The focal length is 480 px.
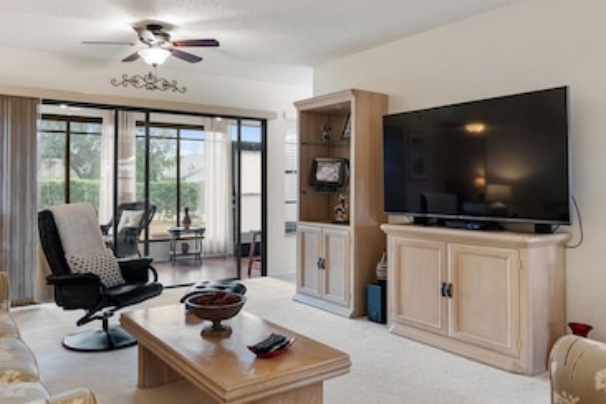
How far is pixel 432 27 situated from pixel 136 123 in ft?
10.5

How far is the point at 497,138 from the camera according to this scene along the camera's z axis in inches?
136

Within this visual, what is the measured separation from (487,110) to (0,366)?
3.26 m

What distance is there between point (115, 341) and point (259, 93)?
366 centimetres

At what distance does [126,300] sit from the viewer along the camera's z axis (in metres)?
3.36

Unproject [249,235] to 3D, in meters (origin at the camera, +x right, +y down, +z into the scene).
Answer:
(-0.70, 0.43, 6.11)

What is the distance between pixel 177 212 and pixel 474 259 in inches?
137

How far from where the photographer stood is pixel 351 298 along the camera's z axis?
4403 mm

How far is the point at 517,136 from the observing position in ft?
11.0

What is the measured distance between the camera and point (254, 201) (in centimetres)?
613

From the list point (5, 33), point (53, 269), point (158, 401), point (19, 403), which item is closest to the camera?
point (19, 403)

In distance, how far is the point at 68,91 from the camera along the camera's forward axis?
470 cm

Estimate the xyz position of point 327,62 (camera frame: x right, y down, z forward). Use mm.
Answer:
(249, -1536, 5258)

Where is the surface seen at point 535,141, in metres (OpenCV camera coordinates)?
(1.51, -0.40, 3.26)

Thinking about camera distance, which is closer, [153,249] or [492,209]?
[492,209]

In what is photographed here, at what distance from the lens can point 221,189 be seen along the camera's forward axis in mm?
5879

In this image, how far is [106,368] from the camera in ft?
9.87

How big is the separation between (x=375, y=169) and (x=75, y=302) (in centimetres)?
278

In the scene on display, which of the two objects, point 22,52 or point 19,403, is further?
point 22,52

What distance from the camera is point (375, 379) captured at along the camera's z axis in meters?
3.00

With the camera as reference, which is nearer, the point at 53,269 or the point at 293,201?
the point at 53,269

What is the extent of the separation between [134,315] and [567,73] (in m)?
3.24

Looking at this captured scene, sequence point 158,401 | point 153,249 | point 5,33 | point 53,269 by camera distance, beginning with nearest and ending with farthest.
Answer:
1. point 158,401
2. point 53,269
3. point 5,33
4. point 153,249
